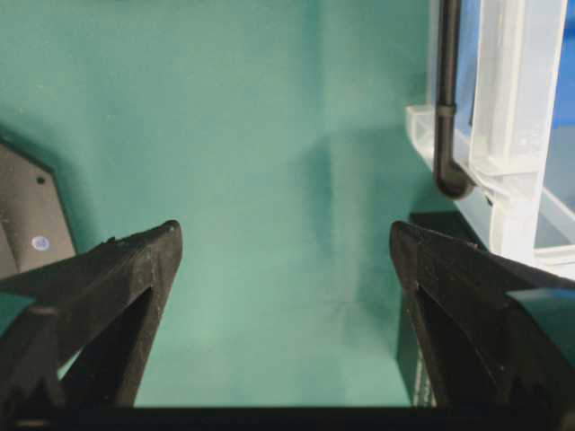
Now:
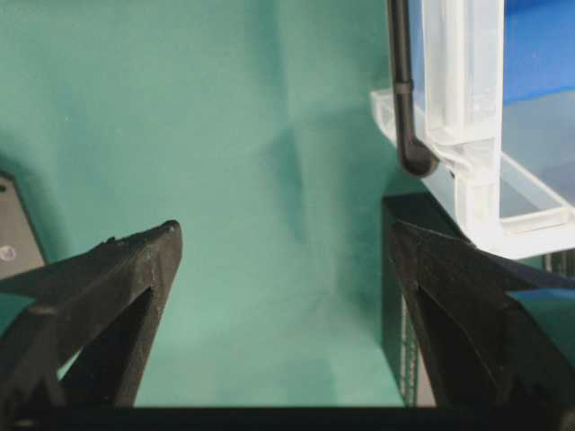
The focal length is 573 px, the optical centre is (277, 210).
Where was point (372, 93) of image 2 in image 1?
[407, 108]
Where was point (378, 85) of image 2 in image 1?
[414, 101]
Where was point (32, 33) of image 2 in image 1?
[81, 31]
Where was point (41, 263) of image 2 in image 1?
[72, 253]
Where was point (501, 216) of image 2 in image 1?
[536, 247]
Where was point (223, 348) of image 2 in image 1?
[240, 349]
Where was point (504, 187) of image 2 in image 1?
[537, 215]
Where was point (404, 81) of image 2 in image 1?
[447, 104]
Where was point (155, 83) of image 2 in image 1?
[197, 87]
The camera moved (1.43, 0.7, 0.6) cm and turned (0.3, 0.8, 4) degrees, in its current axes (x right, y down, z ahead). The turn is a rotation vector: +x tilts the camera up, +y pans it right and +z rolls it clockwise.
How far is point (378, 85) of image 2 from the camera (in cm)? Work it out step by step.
Match in image 1: (414, 101)
Lens distortion: small
Without the rotation = (414, 101) rotated by (-0.3, -0.8, -4) degrees = (398, 95)
Shift in x = 398 - 378 = 20 px
Pixels from centre = 398 - 277 = 121 px
Depth = (focal length * move right - pixels from centre * move ahead) / shift = (573 * 1.43 - 121 * 0.6) / 20 = (819.39 - 72.6) / 20 = 746.79 / 20 = 37.3 cm
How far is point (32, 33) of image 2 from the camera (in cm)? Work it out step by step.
Match in image 1: (81, 31)
Lens distortion: small
Without the rotation = (81, 31) rotated by (-0.3, -0.8, -4) degrees = (60, 48)
Shift in x = 60 - 32 = 28 px
Pixels from centre = 60 - 277 = -217 px
Depth = (focal length * move right - pixels from centre * move ahead) / shift = (573 * 1.43 - (-217) * 0.6) / 28 = (819.39 - (-130.2)) / 28 = 949.59 / 28 = 33.9 cm
